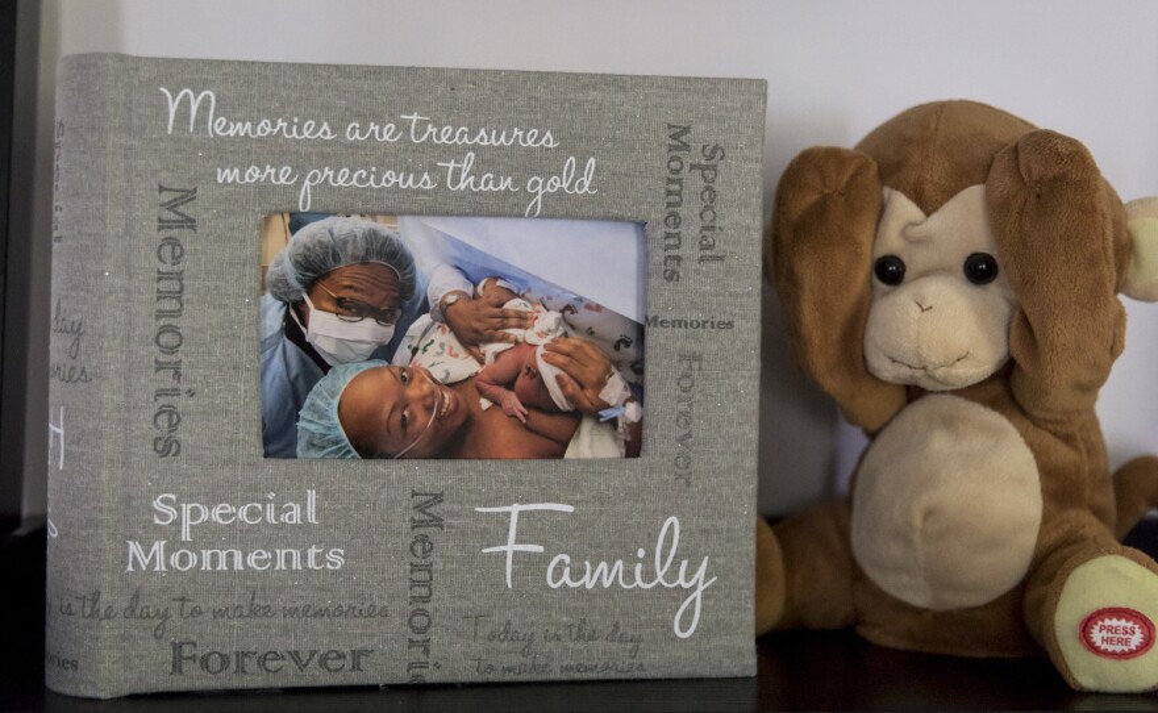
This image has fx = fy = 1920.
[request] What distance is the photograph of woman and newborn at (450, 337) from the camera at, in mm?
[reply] Roughly 699 millimetres.
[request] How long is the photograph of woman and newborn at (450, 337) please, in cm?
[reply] 13.8 centimetres.
